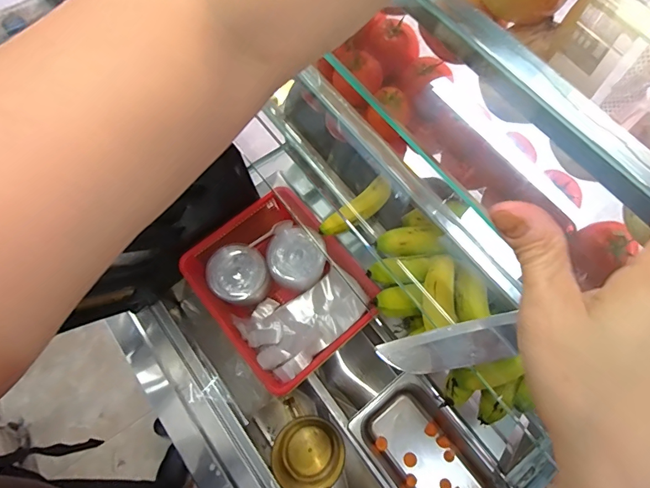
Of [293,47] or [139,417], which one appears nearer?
[293,47]

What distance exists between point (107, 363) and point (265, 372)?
1265mm

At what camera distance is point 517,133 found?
1.698ft

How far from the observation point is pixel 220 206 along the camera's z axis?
2.719 ft

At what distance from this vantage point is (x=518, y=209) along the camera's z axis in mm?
157

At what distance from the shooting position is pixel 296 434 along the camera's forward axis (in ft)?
3.187

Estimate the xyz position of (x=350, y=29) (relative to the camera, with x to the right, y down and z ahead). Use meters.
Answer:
(0.014, -0.111, 0.213)

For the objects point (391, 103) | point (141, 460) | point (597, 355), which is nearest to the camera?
point (597, 355)

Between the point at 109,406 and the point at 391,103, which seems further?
the point at 109,406

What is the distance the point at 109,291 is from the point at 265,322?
0.288 m

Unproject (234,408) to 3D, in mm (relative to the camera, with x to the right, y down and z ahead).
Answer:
(-181, 331, 850)

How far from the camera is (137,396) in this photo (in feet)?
5.661

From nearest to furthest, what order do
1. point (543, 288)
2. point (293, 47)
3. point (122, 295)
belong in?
point (543, 288), point (293, 47), point (122, 295)

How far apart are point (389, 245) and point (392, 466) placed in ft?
1.841

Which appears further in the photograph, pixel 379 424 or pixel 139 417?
pixel 139 417

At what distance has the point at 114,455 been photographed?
1.636 m

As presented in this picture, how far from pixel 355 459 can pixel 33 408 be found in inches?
54.97

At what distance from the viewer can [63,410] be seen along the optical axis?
1.710 metres

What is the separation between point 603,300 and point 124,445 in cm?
189.1

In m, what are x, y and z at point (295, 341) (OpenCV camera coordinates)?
(-0.057, 0.196, 0.841)

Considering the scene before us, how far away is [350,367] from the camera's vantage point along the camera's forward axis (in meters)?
1.069

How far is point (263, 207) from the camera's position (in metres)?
0.892

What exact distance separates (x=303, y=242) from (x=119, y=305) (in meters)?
0.382
